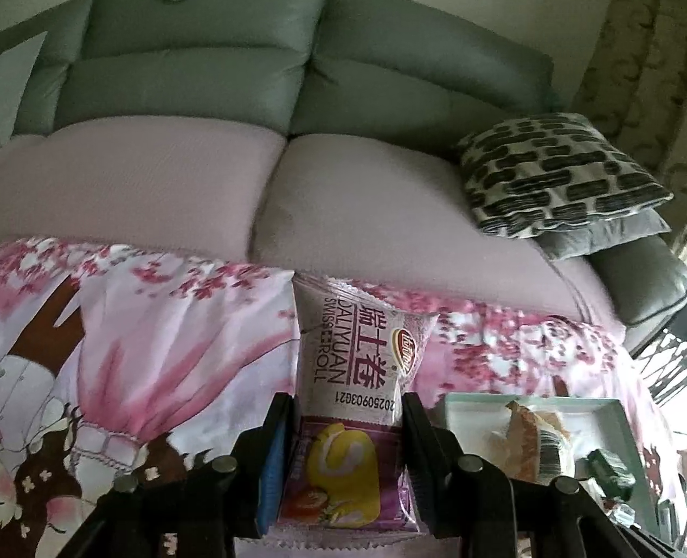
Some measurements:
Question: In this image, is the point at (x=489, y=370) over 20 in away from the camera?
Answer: No

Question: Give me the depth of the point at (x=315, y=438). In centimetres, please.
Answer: Maybe 9.4 cm.

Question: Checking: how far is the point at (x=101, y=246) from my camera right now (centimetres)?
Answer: Roughly 33.7 cm.

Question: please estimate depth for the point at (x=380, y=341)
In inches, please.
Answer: Roughly 4.5 in from the viewpoint.

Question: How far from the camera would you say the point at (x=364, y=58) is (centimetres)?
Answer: The camera is 78.8 cm from the point at (x=364, y=58).

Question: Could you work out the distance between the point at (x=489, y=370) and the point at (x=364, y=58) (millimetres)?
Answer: About 857 mm, straight-line.

